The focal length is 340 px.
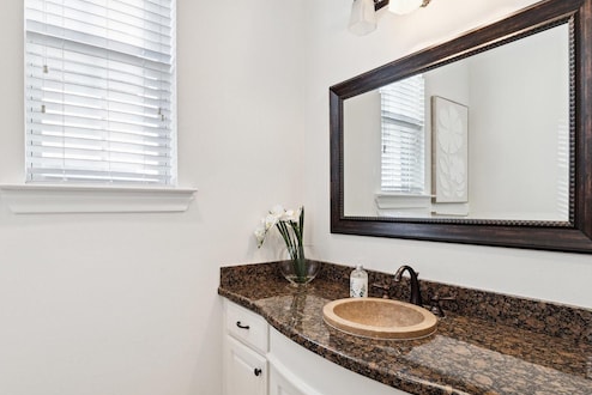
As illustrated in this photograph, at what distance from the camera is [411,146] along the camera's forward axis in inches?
63.5

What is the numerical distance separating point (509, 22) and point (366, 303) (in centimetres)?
116

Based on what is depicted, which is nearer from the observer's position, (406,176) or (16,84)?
(16,84)

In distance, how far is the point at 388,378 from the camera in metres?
0.90

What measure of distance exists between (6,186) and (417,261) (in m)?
1.67

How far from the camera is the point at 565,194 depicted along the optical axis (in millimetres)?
1168

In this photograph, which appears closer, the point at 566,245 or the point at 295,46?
the point at 566,245

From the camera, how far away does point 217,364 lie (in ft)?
5.76

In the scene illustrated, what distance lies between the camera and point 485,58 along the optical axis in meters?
1.36

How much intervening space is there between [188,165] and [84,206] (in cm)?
51

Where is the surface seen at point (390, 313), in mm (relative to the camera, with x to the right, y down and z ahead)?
(371, 467, 1407)

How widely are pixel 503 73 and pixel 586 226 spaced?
0.58 m

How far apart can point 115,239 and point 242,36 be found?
127 centimetres

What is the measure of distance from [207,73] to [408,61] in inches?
38.1

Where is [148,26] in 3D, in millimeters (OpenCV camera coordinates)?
(-710, -812, 1603)

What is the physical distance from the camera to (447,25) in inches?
58.5

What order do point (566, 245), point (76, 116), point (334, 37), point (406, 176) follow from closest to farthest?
1. point (566, 245)
2. point (76, 116)
3. point (406, 176)
4. point (334, 37)

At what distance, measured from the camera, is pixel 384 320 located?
55.4 inches

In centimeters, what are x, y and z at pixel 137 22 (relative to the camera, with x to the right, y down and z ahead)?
(-75, -82, 157)

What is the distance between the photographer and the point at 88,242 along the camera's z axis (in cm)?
139

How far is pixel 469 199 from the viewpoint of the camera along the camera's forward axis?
1.40 m

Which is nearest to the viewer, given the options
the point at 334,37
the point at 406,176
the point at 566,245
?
the point at 566,245

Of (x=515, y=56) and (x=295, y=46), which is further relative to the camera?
(x=295, y=46)
